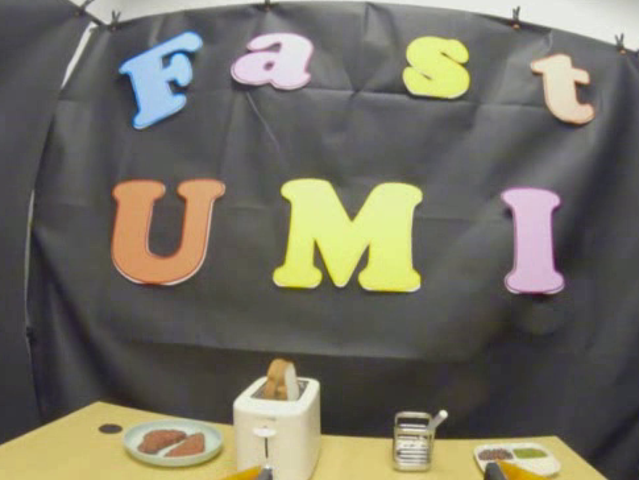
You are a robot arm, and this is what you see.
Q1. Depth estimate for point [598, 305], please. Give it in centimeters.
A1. 93.9 cm.

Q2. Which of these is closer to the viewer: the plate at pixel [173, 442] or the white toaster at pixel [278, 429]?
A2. The white toaster.

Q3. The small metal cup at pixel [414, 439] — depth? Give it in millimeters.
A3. 674 mm.

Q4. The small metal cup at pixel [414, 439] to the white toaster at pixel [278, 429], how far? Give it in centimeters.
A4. 25.9 cm.

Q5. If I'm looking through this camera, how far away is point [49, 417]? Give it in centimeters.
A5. 98.0 cm.

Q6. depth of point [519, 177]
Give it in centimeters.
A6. 103.7 cm.

